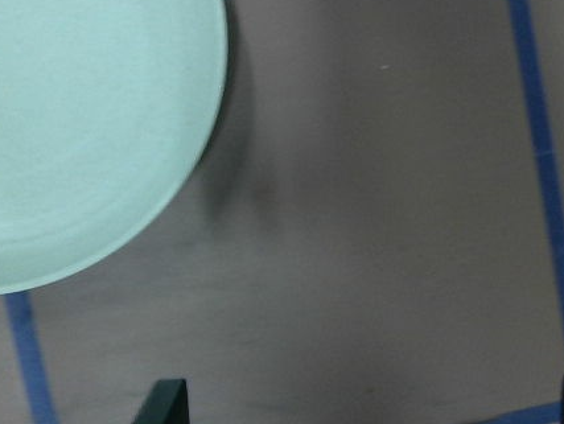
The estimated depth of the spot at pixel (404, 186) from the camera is 0.272 m.
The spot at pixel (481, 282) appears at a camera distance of 0.278 m.
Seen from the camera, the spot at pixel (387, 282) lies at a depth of 0.277 m.
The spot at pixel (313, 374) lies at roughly 0.280 m from the camera.
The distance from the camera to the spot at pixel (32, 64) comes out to 0.257 m.
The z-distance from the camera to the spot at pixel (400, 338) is 0.280 m.
